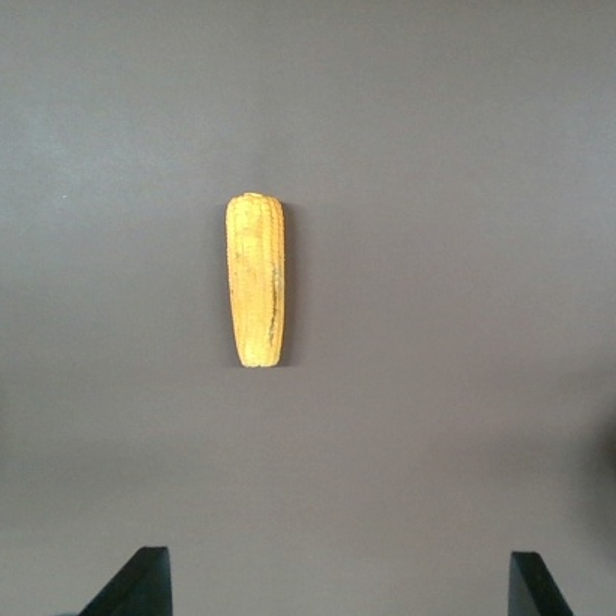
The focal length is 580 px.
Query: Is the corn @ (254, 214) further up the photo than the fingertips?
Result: yes
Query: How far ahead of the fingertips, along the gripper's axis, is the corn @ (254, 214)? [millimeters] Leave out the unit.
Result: 350
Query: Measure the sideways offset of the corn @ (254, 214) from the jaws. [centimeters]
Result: left by 9.6
